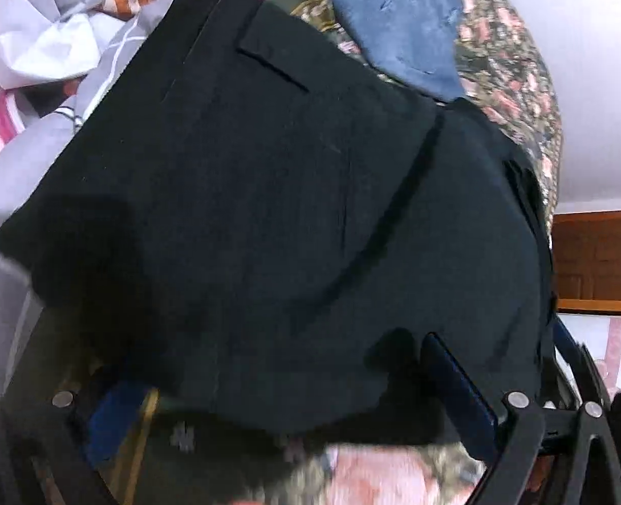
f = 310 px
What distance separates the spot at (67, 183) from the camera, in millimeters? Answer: approx. 89 mm
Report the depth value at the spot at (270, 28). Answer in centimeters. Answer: approx. 13.4 cm
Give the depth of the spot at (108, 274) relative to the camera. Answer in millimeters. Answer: approx. 90 mm
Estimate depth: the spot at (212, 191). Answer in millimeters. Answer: approx. 112 mm
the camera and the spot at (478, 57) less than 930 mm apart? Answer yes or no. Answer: yes
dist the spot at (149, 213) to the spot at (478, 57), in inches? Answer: approx. 22.4 in
